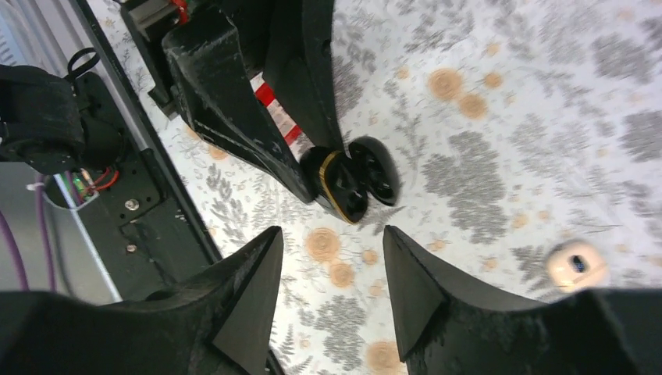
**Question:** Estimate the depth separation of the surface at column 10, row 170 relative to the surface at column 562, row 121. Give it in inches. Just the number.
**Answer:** 2.3

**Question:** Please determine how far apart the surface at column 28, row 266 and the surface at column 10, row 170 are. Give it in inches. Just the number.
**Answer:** 5.1

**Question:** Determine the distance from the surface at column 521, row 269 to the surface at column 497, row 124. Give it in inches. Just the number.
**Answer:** 6.6

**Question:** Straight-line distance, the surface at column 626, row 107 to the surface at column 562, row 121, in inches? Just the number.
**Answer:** 2.8

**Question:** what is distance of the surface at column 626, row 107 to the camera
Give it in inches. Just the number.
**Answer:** 14.9

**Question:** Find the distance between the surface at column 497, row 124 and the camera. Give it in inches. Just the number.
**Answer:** 15.4

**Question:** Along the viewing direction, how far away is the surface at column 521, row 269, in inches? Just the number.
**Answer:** 14.9

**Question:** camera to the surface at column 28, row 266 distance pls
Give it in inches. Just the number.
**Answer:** 16.9

